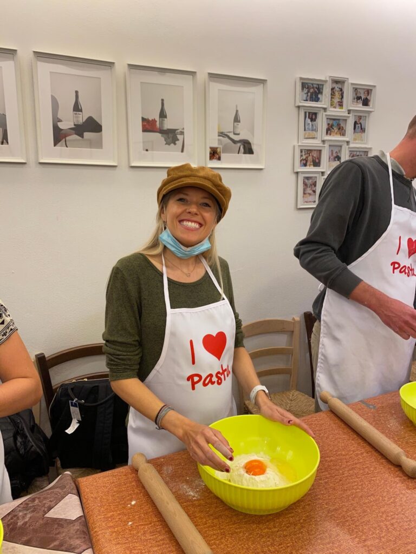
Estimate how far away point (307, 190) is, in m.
2.48
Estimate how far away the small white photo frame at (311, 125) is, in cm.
239.3
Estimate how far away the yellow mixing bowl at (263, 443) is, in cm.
97.3
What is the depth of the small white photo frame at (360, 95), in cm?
250.2
